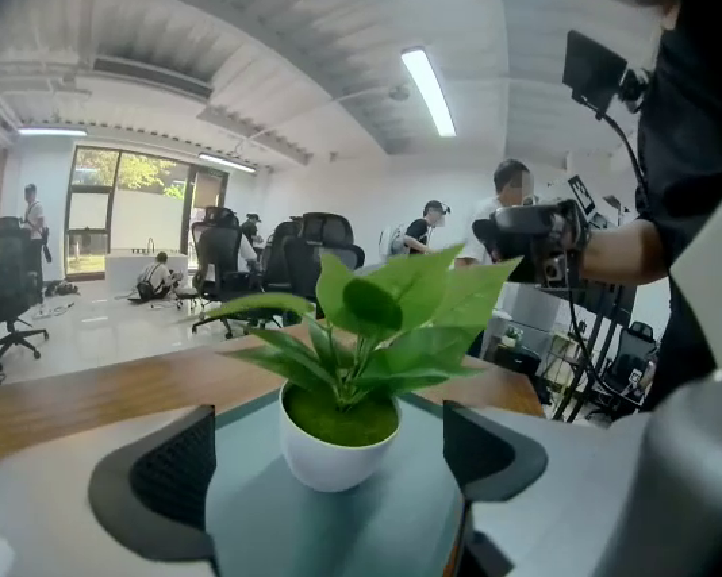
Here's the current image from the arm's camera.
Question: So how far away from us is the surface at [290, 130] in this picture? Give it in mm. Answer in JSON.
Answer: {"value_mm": 2847}

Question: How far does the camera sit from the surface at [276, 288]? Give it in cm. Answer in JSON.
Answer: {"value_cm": 131.7}

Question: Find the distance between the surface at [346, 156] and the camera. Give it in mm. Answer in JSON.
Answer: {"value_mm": 3454}

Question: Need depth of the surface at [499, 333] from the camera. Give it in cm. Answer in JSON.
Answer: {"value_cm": 187.7}

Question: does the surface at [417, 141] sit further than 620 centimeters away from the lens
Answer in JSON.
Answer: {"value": false}

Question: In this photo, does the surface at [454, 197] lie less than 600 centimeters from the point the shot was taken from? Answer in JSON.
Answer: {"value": true}

